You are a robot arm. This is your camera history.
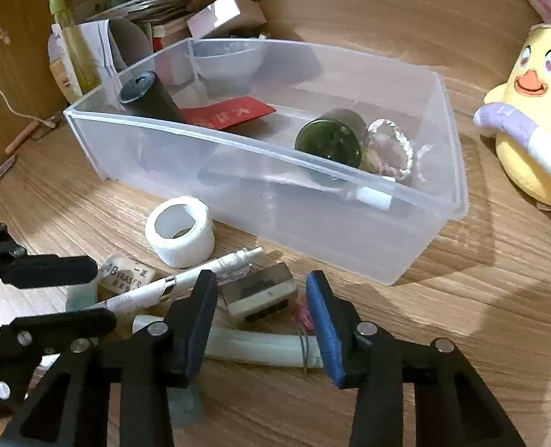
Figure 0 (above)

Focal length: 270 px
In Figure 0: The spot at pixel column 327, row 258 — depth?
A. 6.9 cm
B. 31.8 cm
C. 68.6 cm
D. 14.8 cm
D.
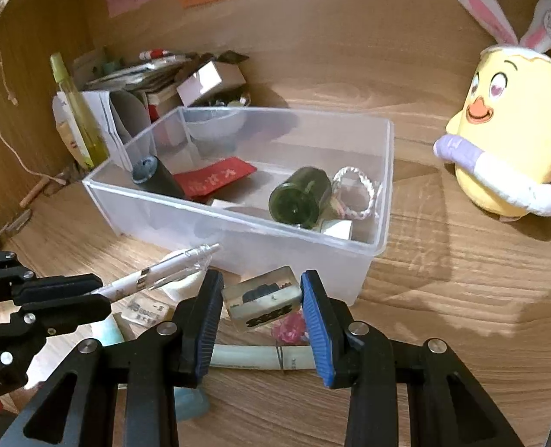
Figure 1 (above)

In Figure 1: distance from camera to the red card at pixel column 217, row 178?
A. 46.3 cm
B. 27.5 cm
B.
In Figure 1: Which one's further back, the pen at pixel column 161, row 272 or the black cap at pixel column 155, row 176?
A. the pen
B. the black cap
B.
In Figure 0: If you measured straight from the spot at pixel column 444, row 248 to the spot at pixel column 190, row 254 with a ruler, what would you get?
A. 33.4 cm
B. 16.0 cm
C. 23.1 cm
B.
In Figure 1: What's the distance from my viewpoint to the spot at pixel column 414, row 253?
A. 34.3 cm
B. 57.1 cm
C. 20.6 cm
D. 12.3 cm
C.
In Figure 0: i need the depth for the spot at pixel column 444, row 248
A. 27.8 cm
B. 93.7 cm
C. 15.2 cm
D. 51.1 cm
C.
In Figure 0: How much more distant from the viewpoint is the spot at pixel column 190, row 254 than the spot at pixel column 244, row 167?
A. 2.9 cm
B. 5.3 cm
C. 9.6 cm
A.
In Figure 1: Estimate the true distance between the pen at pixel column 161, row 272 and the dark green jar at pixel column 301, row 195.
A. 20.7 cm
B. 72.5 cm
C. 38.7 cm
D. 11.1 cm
D.
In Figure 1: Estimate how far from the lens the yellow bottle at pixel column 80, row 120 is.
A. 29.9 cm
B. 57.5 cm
A.
